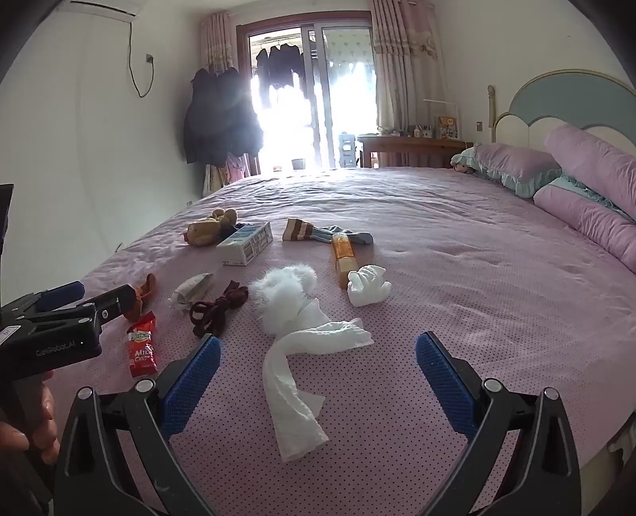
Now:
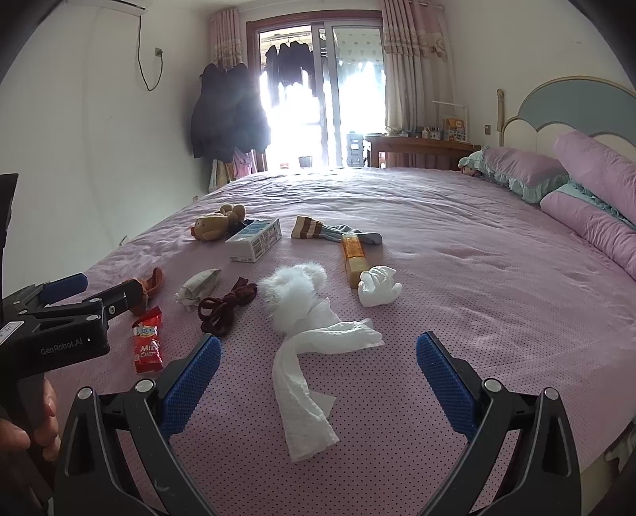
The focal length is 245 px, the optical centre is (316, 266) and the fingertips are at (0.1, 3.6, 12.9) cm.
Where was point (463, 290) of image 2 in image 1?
[455, 287]
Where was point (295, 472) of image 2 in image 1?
[286, 472]
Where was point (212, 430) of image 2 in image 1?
[205, 432]
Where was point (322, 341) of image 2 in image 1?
[311, 342]
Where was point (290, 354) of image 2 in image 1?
[280, 355]
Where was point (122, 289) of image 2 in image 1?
[115, 294]
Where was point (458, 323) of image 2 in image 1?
[450, 320]
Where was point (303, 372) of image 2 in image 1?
[293, 372]
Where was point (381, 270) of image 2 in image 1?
[370, 270]
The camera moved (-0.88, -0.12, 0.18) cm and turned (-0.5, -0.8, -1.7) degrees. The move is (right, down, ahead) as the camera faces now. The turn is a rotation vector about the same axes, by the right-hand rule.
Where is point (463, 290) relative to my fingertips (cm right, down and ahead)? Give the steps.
In image 1: (455, 287)
Lens distortion: too large to triangulate
Depth ≈ 29.7 cm
Right of the camera ≈ 20.5 cm
Down from the camera ≈ 3.3 cm
Offset = (right, down, depth) − fingertips = (20.5, 3.3, 29.7) − (0.1, 3.6, 12.9) = (20.4, -0.3, 16.8) cm
Between the fingers? no
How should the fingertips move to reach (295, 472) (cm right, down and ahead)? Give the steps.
In image 1: (286, 472)
Lens distortion: too large to triangulate
Depth ≈ 12.9 cm
Right of the camera ≈ -1.5 cm
Down from the camera ≈ 14.8 cm
Offset = (right, down, depth) − fingertips = (-1.5, 14.8, 12.9) − (0.1, 3.6, 12.9) = (-1.6, 11.2, 0.0) cm
Between the fingers? no
